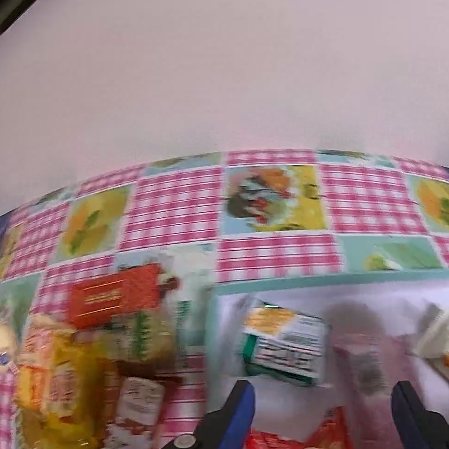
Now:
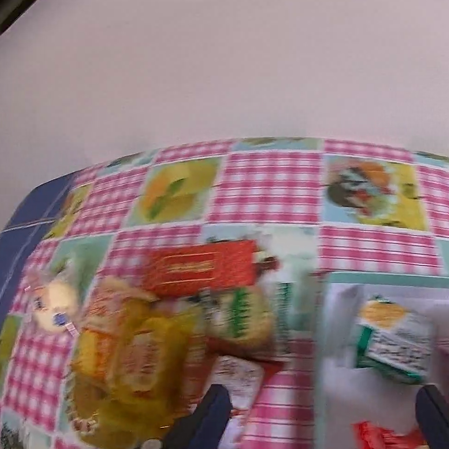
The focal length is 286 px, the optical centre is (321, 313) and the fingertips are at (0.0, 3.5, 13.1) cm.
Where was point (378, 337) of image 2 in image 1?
[264, 344]
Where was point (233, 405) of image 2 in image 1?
[141, 422]
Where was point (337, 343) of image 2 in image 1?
[229, 354]
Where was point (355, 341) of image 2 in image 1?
[240, 350]
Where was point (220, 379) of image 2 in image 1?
[128, 399]
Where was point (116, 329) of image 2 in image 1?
[44, 362]
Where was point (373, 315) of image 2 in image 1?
[258, 322]
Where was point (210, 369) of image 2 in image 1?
[120, 391]
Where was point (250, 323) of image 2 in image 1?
[150, 344]
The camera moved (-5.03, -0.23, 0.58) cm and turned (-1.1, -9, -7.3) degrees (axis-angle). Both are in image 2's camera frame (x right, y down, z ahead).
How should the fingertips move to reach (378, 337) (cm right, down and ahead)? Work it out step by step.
Same point in image 1: (264, 344)
Lens distortion: small
Without the rotation = (264, 344) rotated by (1.1, 9, 7.3) degrees = (307, 333)
Shift in x = 307 - 378 = -71 px
Pixels from centre = 307 - 321 = -14 px
Depth = (focal length * move right - pixels from centre * move ahead) / shift = (286 * (-5.03) - (-14) * 0.58) / (-71) = (-1438.58 - (-8.12)) / (-71) = -1430.46 / (-71) = 20.1 cm
Right of the camera = (x - centre x) * depth / focal length = (378 - 321) * 20.1 / 286 = 4.0 cm
Down from the camera = (y - centre y) * depth / focal length = (337 - 313) * 20.1 / 286 = 1.7 cm
From the fingertips = (right, down, depth) - fingertips = (4.0, 1.7, 20.1) - (0.0, 3.5, 13.1) = (4.0, -1.8, 7.0) cm
Would closing now pinch that exact spot? no
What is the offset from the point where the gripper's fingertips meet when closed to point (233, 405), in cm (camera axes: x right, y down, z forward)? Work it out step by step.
Same point in image 1: (141, 422)
Lens distortion: too large to triangulate
Estimated depth ≈ 17.6 cm
Right of the camera ≈ -5.8 cm
Down from the camera ≈ 6.1 cm
From the fingertips = (right, down, depth) - fingertips = (-5.8, 6.1, 17.6) - (0.0, 3.5, 13.1) = (-5.8, 2.6, 4.5) cm
Would closing now pinch that exact spot? no
